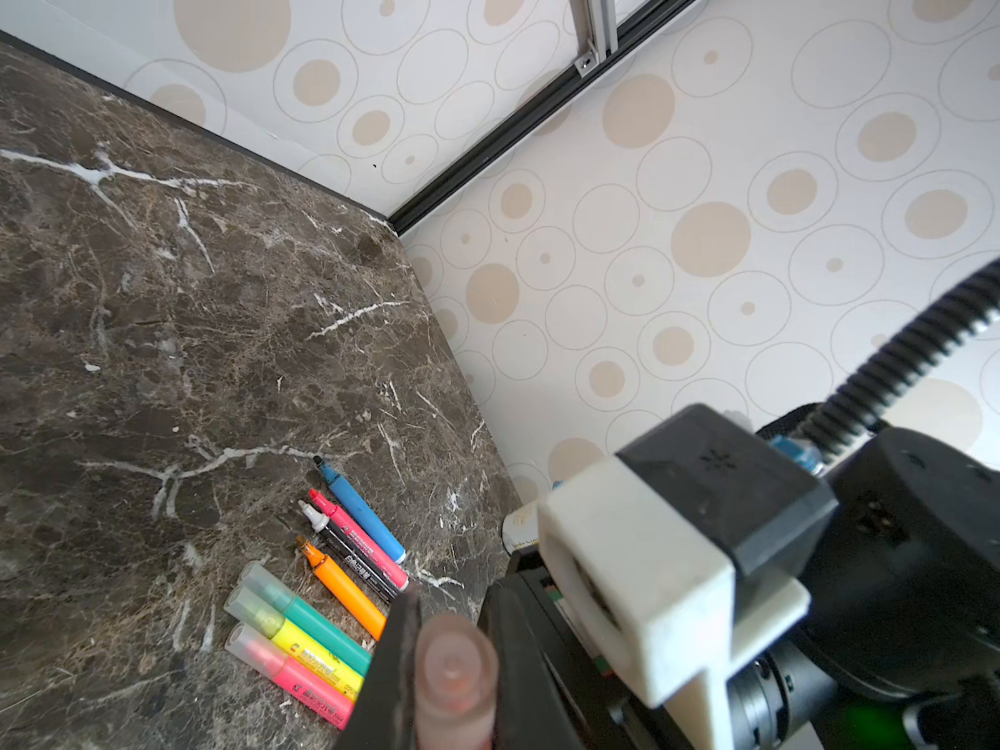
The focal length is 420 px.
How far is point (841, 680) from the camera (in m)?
0.132
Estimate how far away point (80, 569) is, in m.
0.209
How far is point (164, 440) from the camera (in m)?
0.269
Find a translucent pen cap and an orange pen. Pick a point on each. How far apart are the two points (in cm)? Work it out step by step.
Translucent pen cap: pixel (250, 644), depth: about 24.8 cm
Orange pen: pixel (329, 574), depth: about 31.7 cm
Difference in the image plane: about 2.8 cm
Depth difference = 31.7 - 24.8 = 6.9 cm
Distance = sqrt(difference in the image plane^2 + depth difference^2) = sqrt(2.8^2 + 6.9^2) = 7.4 cm
